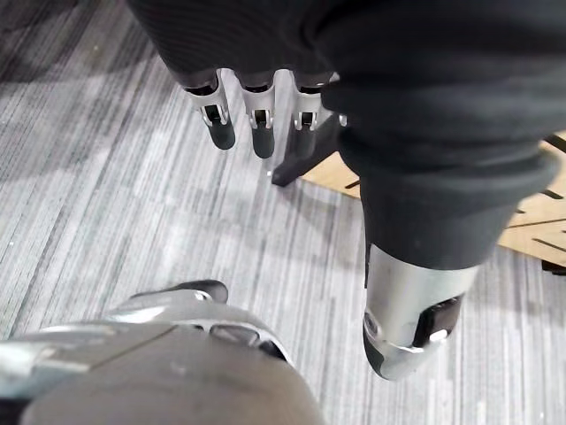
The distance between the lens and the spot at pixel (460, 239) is 6.2 cm.
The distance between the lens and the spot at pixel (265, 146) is 17.2 cm.
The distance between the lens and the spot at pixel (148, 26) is 7.2 cm.
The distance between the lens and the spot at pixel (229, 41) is 7.0 cm.
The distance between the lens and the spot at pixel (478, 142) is 4.6 cm.
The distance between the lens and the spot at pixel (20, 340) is 16.7 cm.
